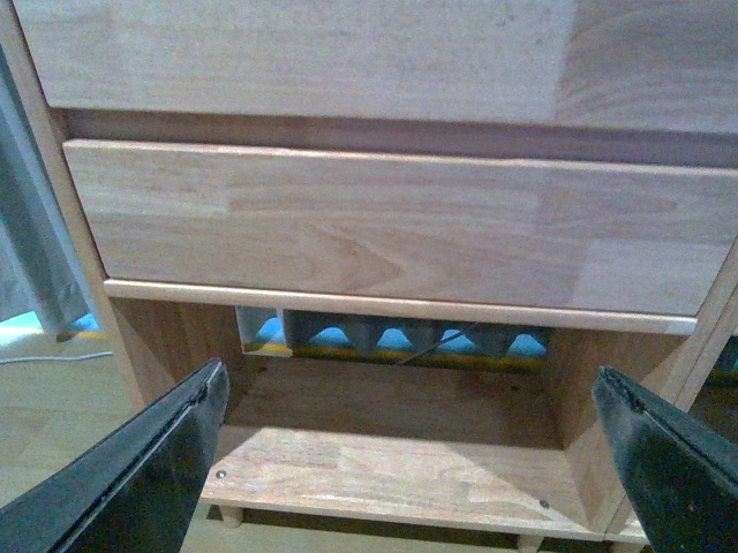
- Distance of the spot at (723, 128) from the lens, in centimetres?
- Approximately 31.4 centimetres
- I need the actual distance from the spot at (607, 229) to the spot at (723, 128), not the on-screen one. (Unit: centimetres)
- Approximately 9.8 centimetres
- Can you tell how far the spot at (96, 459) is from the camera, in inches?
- Approximately 2.7 inches
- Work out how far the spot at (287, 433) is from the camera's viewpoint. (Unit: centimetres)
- Approximately 72.9 centimetres
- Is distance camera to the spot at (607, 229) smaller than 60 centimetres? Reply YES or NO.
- YES
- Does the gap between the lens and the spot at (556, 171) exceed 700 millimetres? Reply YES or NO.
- NO
